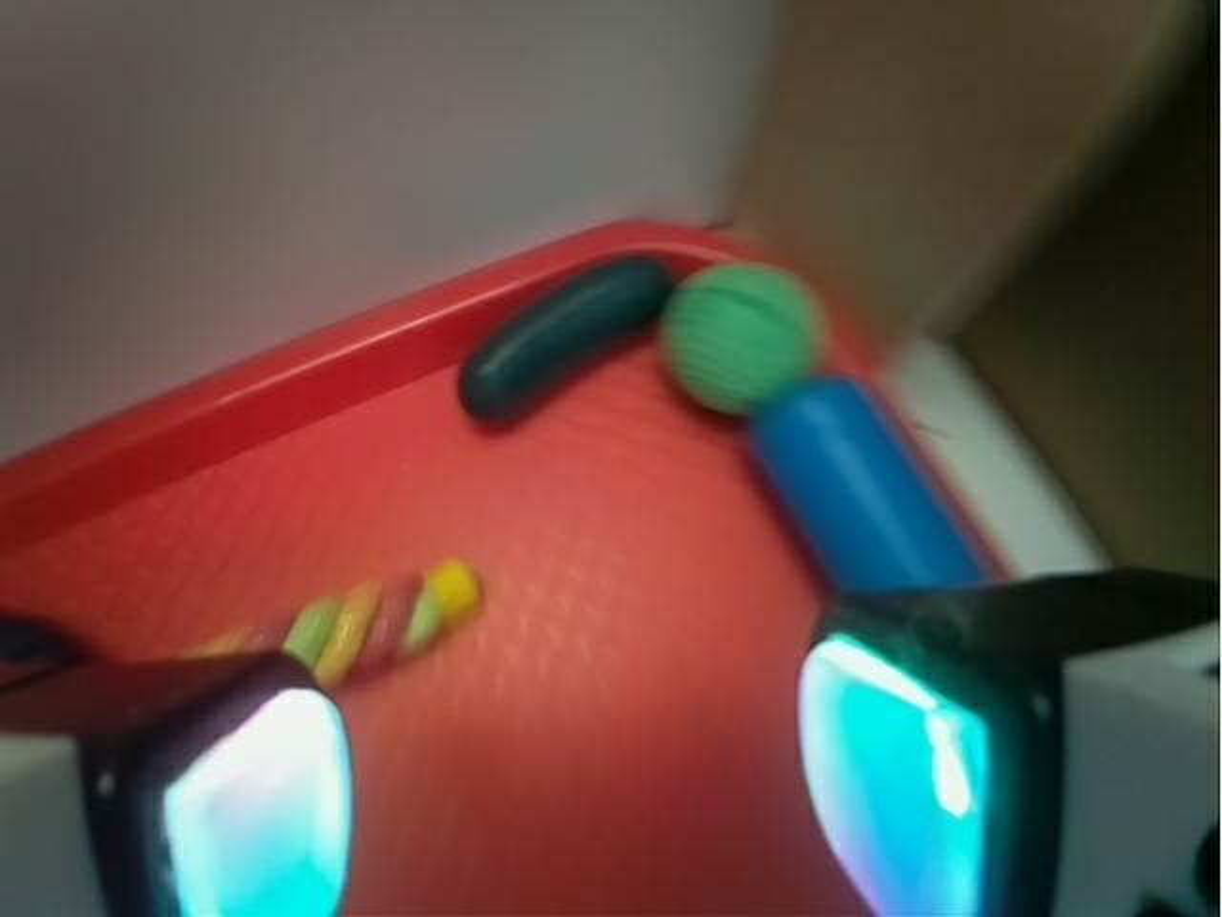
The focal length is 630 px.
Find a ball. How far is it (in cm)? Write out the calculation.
Pixel: (739, 323)
Edge pixels: (742, 264), (742, 413)
Span in pixels = 413 - 264 = 149 px
True span ≈ 3.7 cm
Depth = focal length * true span / span in pixels = 630 * 3.7 / 149 = 15.6 cm
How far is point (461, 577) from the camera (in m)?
0.15
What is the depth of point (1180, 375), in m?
0.13
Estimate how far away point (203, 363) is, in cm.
15.9
